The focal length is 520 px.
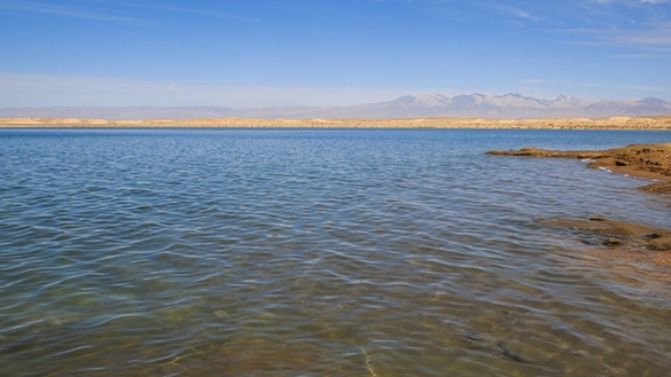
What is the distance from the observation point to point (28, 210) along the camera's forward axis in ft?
54.3

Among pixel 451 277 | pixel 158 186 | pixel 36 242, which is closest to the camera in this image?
pixel 451 277

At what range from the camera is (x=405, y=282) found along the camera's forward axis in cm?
919

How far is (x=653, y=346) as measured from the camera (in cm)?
637

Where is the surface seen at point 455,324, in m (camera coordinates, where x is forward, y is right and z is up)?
(7.27, 1.72, -1.94)

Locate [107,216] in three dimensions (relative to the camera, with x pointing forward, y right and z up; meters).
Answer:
(15.69, -6.61, -0.80)

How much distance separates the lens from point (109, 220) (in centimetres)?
1499

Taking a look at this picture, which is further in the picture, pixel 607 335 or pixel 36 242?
pixel 36 242

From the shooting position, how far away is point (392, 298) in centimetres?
839

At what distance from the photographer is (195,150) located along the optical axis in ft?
178

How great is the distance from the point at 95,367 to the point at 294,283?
3582mm

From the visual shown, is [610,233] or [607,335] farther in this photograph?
[610,233]

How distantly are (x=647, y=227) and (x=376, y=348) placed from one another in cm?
1021

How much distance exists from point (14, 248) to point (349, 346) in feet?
28.7

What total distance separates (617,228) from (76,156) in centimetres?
4236

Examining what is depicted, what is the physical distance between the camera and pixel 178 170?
31280 millimetres

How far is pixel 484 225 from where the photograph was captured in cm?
1394

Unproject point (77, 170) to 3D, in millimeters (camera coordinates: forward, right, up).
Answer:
(31036, -14750, 1055)

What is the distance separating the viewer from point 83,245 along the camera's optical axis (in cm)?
1203

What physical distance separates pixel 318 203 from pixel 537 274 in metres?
9.80

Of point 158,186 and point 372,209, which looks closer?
point 372,209

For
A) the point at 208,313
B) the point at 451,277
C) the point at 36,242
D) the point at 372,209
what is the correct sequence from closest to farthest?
the point at 208,313
the point at 451,277
the point at 36,242
the point at 372,209

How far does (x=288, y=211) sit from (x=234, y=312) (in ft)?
28.4
